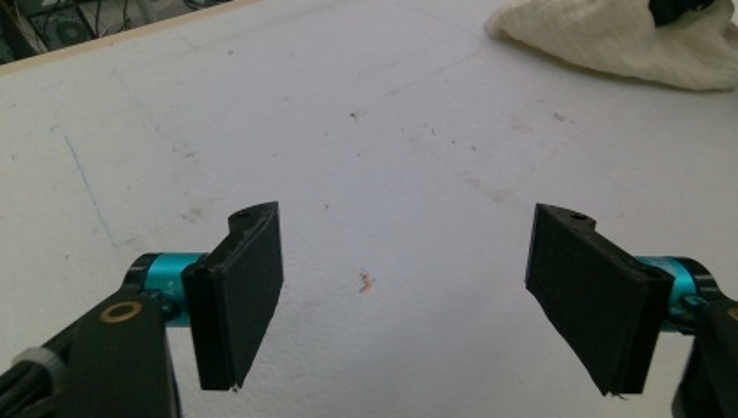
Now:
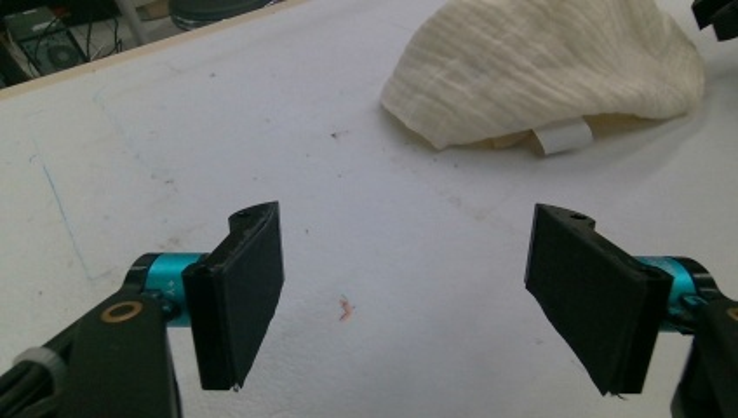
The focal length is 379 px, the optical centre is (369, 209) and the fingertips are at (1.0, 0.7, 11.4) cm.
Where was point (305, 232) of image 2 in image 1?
[325, 207]
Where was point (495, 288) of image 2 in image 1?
[513, 267]
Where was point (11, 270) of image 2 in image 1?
[38, 235]
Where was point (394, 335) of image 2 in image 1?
[412, 308]
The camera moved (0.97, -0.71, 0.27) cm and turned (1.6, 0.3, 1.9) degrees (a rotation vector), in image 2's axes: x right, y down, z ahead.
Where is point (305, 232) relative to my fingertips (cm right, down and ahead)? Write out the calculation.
In image 1: (325, 207)
Lens distortion: small
Corrected for the turn = (325, 207) rotated by (-1.6, -0.3, -1.9) degrees = (323, 219)
Disparity in x = 323 - 305 = 18 px
Pixels from centre = 323 - 369 = -46 px
Depth = (focal length * move right - pixels from centre * move ahead) / disparity = (379 * 0.97 - (-46) * 0.27) / 18 = (367.63 - (-12.42)) / 18 = 380.05 / 18 = 21.1 cm
Right of the camera = (x - centre x) * depth / focal length = (305 - 369) * 21.1 / 379 = -3.6 cm
Down from the camera = (y - centre y) * depth / focal length = (232 - 209) * 21.1 / 379 = 1.3 cm
Offset = (right, down, depth) - fingertips = (-3.6, 1.3, 21.1) - (1.0, 0.7, 11.4) = (-4.6, 0.6, 9.7) cm
Is that point where the fingertips would close? no
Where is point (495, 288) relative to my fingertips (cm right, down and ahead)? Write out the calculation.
In image 1: (513, 267)
Lens distortion: small
Corrected for the turn = (513, 267) rotated by (-1.6, -0.3, -1.9) degrees = (513, 273)
Disparity in x = 513 - 495 = 18 px
Pixels from centre = 513 - 369 = 144 px
Depth = (focal length * move right - pixels from centre * move ahead) / disparity = (379 * 0.97 - 144 * 0.27) / 18 = (367.63 - 38.88) / 18 = 328.75 / 18 = 18.3 cm
Right of the camera = (x - centre x) * depth / focal length = (495 - 369) * 18.3 / 379 = 6.1 cm
Down from the camera = (y - centre y) * depth / focal length = (288 - 209) * 18.3 / 379 = 3.8 cm
Offset = (right, down, depth) - fingertips = (6.1, 3.8, 18.3) - (1.0, 0.7, 11.4) = (5.1, 3.1, 6.9) cm
Is that point where the fingertips would close? no
